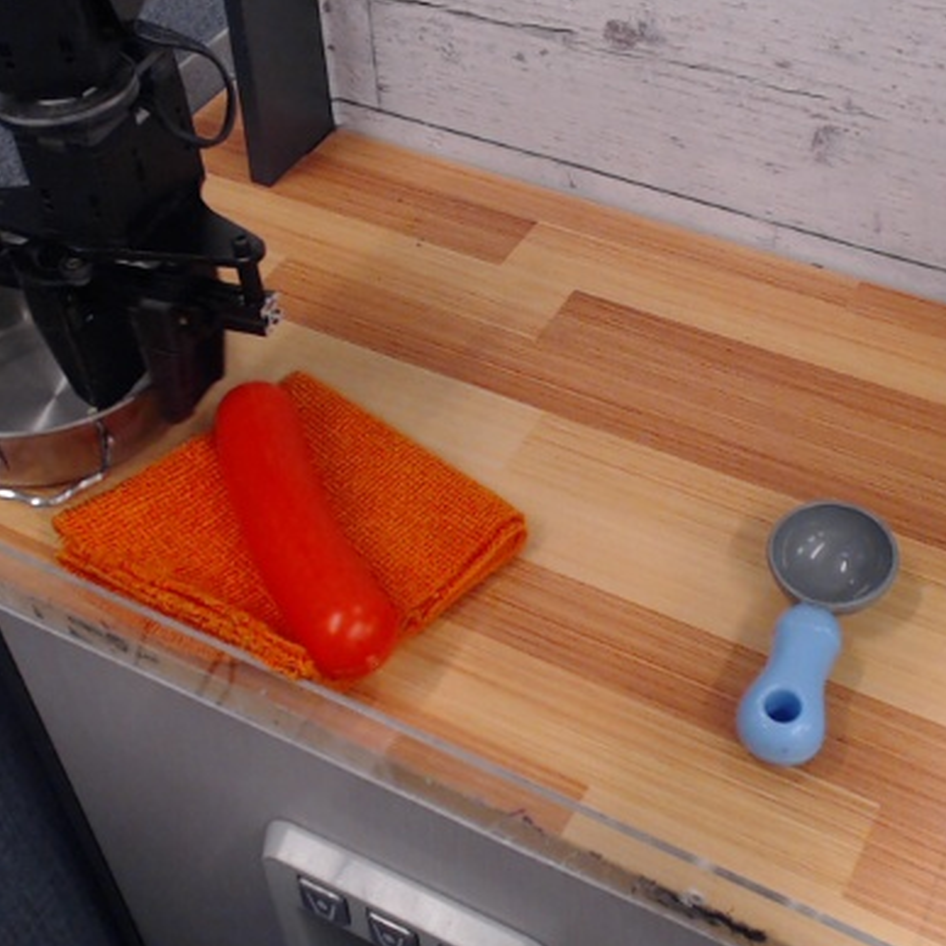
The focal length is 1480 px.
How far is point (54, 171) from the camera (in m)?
0.41
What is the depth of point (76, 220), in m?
0.42
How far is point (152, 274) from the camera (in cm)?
44.5
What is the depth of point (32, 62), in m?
0.39
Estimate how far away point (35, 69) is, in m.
0.39
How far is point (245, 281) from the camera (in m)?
0.43
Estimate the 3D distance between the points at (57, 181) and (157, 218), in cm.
3.2
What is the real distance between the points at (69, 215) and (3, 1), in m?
0.07
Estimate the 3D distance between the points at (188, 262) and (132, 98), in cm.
4.7
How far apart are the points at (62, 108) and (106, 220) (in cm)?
3.5
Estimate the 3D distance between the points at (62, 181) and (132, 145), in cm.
2.2
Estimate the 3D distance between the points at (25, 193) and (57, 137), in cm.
6.2
